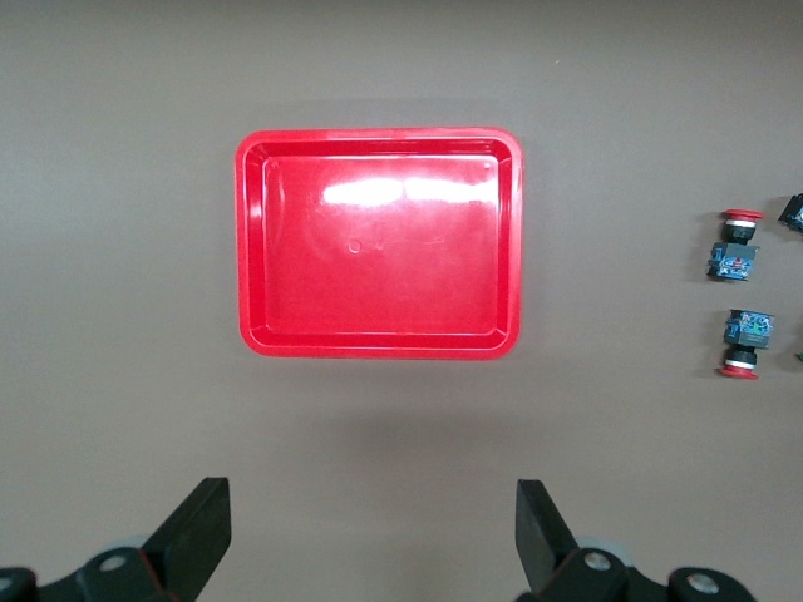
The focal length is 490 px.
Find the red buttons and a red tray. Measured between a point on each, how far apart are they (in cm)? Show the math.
Red buttons: at (734, 245), depth ≈ 54.4 cm
Red tray: at (377, 139), depth ≈ 55.3 cm
Offset across the image ≈ 42.1 cm
Depth offset = 55.3 − 54.4 = 0.9 cm
Total distance = √(offset across the image² + depth offset²) = √(42.1² + 0.9²) = 42.1 cm
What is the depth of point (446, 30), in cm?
56.1
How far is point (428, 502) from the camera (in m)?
0.621
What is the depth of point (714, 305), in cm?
57.6
